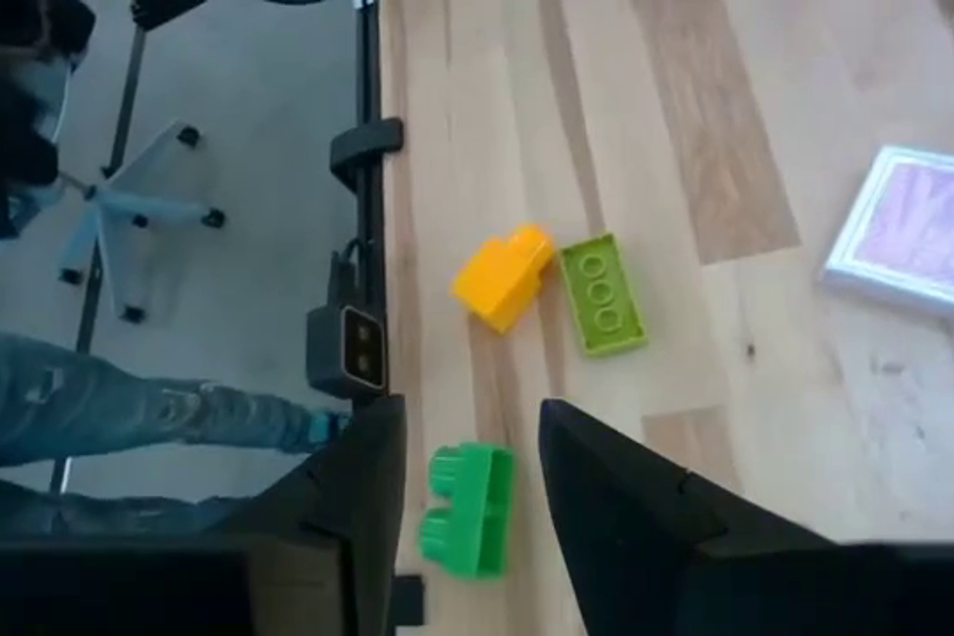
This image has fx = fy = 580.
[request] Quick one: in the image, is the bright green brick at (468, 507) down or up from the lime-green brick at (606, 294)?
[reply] down
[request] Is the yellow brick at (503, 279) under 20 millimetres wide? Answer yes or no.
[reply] no
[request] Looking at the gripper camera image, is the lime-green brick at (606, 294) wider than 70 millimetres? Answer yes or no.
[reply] no
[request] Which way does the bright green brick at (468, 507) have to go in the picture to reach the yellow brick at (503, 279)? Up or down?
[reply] up
